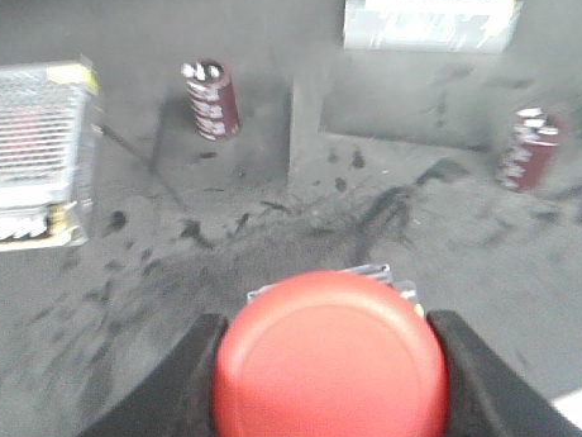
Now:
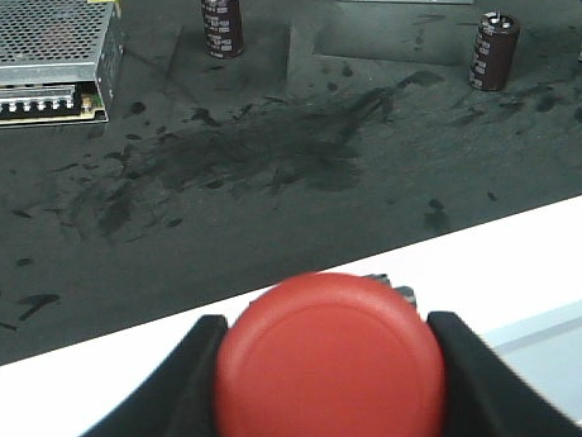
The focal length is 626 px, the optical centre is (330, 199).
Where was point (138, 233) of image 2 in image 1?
hidden
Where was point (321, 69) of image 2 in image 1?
[328, 156]
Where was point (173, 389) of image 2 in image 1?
on the gripper
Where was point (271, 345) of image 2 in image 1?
moved
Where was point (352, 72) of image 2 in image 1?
[363, 162]
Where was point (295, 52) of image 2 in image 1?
[298, 129]
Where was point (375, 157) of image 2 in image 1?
hidden
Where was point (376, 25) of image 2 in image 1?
[391, 86]
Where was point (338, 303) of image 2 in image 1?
moved
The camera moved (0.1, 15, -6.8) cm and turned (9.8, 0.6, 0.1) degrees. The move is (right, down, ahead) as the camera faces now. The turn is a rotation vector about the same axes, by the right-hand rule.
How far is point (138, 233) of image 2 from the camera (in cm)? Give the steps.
Same point in image 1: hidden, so can't triangulate
Estimated depth ≈ 37.3 cm
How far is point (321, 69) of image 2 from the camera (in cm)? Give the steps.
Same point in image 1: (328, 156)
Lens distortion: small
Without the rotation = (328, 156) rotated by (-9.8, -0.6, -0.1) degrees = (321, 263)
Parallax in y = 263 − 69 = 194 px
Pixels from centre = 263 − 199 = 64 px
Depth = (focal length × move down − pixels from centre × move ahead) ÷ parallax = (626 × 15 − 64 × (-6.8)) ÷ 194 = (9390 − (-435.2)) ÷ 194 = 9825.2 ÷ 194 = 50.6 cm
